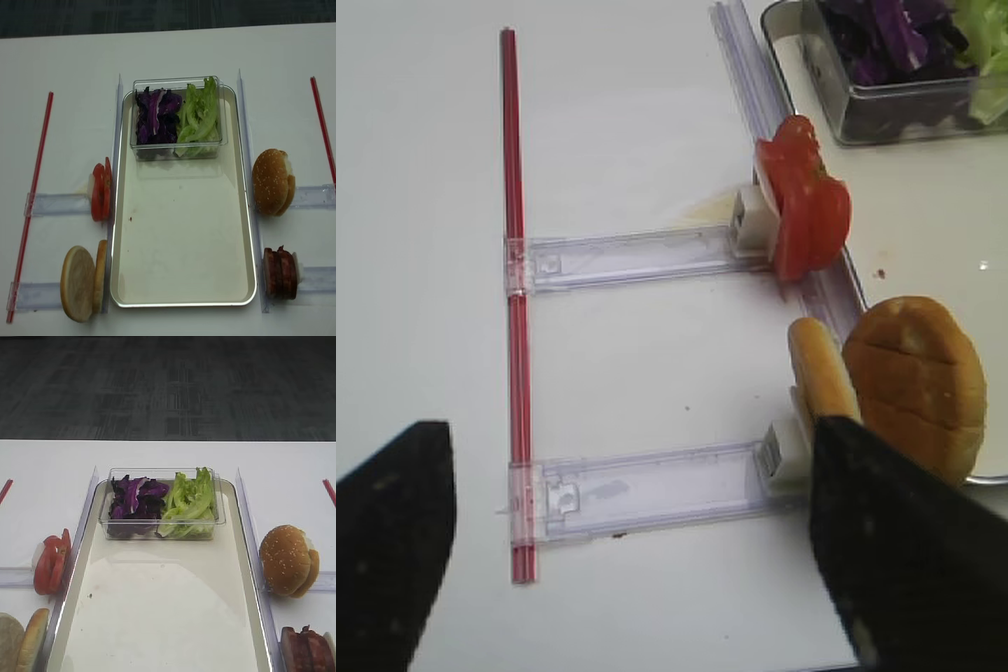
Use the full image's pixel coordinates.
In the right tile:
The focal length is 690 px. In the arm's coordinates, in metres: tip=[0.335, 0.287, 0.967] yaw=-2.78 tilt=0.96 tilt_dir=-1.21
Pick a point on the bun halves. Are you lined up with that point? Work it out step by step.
Bun halves: pixel (911, 383)
Where the gripper would land if lowered straight down: (623, 650)
Offset right in the picture ≈ 0.116 m
Offset up in the picture ≈ 0.087 m
Picture right, in the arm's axes = (cos(yaw), sin(yaw)) = (cos(-2.78), sin(-2.78)) = (-0.935, -0.354)
Picture up, in the arm's axes = (-sin(yaw), cos(yaw)) = (0.354, -0.935)
Move = offset right * picture right + offset up * picture up = 0.116 * (-0.935, -0.354) + 0.087 * (0.354, -0.935) = (-0.078, -0.122) m
Goal = tip + move = (0.335, 0.287) + (-0.078, -0.122) = (0.257, 0.165) m
Distance to move = sqrt((-0.078)^2 + (-0.122)^2) = 0.145 m
Lined up (within 0.02 m)? 0.145 >= 0.02, so no
